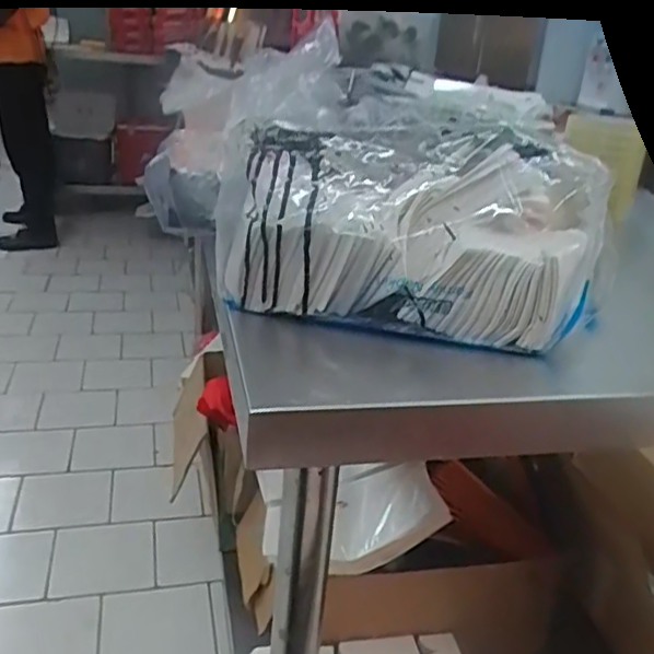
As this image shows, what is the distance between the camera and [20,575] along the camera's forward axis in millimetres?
1422

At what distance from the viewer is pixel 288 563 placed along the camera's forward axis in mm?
489

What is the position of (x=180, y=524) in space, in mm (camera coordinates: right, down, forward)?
(-319, 432, 1523)

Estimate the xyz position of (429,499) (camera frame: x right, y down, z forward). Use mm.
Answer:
(138, 232, 938)

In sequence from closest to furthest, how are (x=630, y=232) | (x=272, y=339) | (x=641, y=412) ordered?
(x=641, y=412) < (x=272, y=339) < (x=630, y=232)

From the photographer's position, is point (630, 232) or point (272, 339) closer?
point (272, 339)

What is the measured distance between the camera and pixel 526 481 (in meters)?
0.993

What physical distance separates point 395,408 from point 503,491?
0.661 m

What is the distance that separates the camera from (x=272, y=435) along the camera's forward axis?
1.298 ft

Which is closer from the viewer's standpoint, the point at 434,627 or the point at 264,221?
the point at 264,221

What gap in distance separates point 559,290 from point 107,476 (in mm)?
1421

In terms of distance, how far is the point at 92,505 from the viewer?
1.553 m

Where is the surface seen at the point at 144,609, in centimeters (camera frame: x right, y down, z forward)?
(-35.2, 54.6, 134.4)

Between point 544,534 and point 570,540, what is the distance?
0.116 feet

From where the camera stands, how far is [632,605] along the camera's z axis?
913mm

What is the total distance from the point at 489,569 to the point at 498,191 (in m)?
0.640

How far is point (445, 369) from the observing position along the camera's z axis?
49.0 centimetres

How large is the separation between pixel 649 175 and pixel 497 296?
20.69 inches

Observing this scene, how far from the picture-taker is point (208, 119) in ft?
2.216

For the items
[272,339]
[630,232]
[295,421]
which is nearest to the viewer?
[295,421]

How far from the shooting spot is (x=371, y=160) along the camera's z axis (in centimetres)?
47.8

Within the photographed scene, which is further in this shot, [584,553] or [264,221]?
[584,553]

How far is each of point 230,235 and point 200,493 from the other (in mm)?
1106
